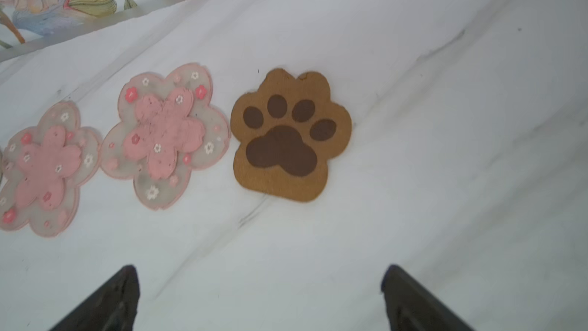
The off-center distance of the brown paw coaster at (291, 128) from the gripper centerline is 3.4 centimetres right.
The camera depth at the brown paw coaster is 23.9 centimetres.
